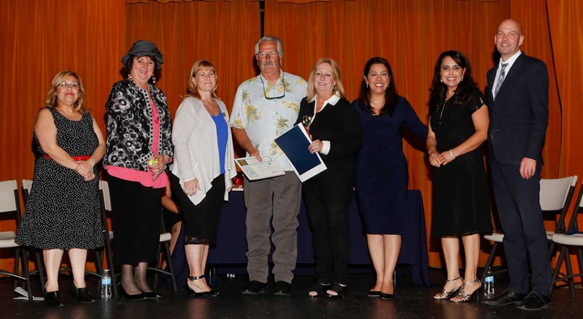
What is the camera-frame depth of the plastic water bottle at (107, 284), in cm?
456.6
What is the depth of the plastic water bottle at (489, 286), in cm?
459.0
